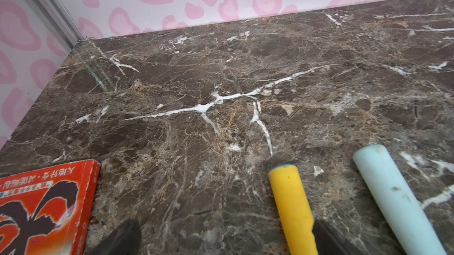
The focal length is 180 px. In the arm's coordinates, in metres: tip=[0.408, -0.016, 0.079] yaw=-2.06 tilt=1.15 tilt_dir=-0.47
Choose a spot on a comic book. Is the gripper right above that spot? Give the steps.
Comic book: pixel (29, 210)
Where the gripper would land: (229, 248)
Error right in the image: about -0.177 m
Error up in the image: about 0.028 m
Image right, in the arm's axes = (cos(yaw), sin(yaw)) = (cos(-2.06), sin(-2.06)) = (-0.470, -0.883)
Image up, in the arm's axes = (-sin(yaw), cos(yaw)) = (0.883, -0.470)
Move = error right * image right + error up * image up = -0.177 * (-0.470, -0.883) + 0.028 * (0.883, -0.470) = (0.108, 0.143) m
Goal = tip + move = (0.408, -0.016) + (0.108, 0.143) = (0.516, 0.127) m
Distance to move = sqrt(0.108^2 + 0.143^2) = 0.179 m
Lined up (within 0.02 m)? 0.179 >= 0.02, so no
